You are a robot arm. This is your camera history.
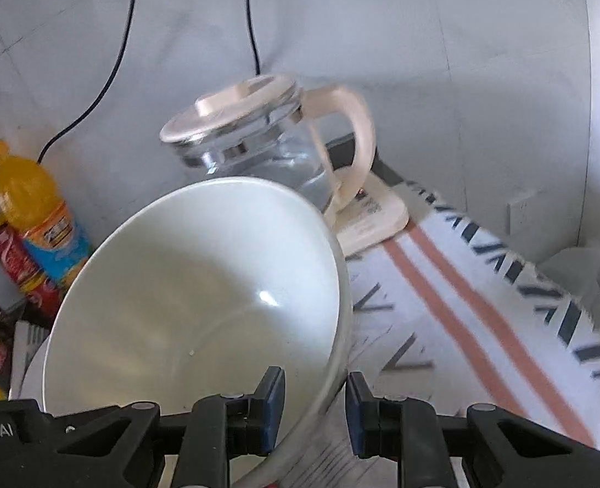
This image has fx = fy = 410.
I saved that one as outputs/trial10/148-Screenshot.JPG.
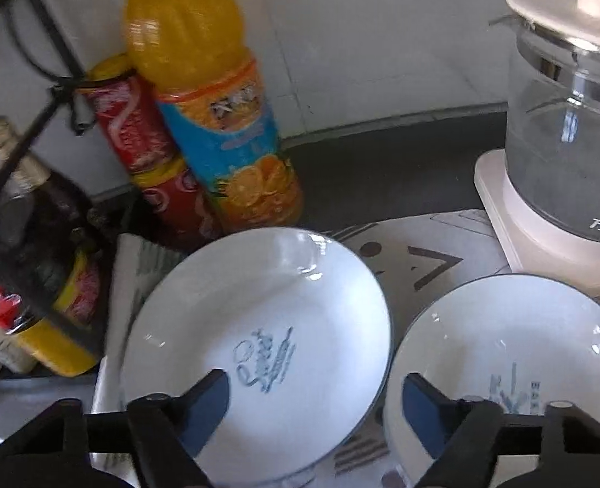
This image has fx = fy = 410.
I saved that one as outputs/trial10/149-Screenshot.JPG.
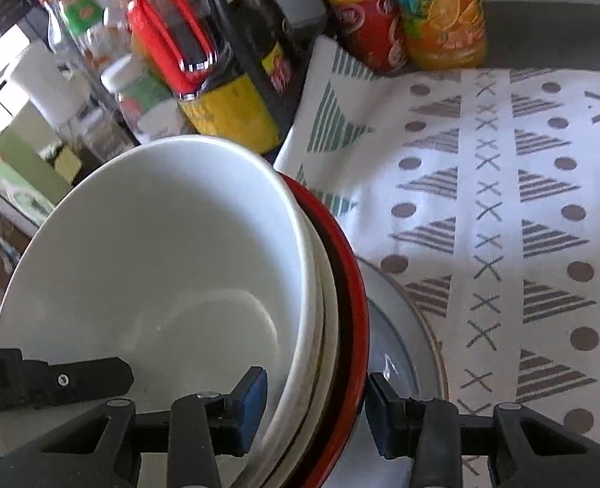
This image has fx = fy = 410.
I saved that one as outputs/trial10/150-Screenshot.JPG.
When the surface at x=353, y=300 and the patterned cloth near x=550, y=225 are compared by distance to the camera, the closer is the surface at x=353, y=300.
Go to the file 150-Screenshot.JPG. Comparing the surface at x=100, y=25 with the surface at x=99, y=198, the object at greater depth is the surface at x=100, y=25.
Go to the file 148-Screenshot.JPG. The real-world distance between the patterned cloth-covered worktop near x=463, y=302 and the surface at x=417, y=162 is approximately 37 cm.
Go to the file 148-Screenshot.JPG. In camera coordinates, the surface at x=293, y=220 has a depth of 17 cm.
